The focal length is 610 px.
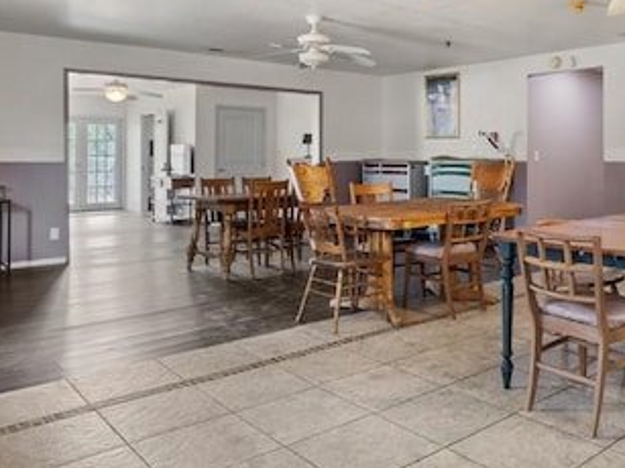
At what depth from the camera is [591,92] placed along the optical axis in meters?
7.34

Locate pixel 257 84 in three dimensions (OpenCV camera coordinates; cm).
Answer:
(-69, -196, 805)

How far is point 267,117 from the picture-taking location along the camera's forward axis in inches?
427

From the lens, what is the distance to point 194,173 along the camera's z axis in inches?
406

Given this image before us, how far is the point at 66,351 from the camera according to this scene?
4.10 meters

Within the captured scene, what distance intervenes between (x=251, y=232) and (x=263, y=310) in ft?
4.91

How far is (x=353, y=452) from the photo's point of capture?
2576 mm

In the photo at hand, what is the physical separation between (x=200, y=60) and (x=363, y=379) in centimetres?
544

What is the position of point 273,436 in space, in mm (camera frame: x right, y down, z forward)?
(-138, 834, 2771)

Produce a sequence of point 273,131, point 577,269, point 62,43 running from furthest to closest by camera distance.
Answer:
point 273,131
point 62,43
point 577,269

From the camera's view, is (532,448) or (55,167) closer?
(532,448)

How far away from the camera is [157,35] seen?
645 centimetres

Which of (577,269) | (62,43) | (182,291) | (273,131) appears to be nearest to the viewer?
(577,269)

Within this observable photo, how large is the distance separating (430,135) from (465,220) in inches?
176

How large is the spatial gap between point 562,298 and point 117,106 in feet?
39.3

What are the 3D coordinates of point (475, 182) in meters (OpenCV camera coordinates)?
(1.49, -0.47, 5.44)

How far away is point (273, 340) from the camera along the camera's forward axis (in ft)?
13.4

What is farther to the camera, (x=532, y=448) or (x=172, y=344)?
(x=172, y=344)

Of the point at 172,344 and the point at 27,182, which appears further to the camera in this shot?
the point at 27,182

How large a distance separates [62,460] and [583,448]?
2.05m

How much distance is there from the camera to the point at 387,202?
5425 millimetres

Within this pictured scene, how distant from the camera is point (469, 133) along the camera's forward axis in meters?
7.93

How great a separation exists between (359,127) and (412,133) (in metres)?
0.80
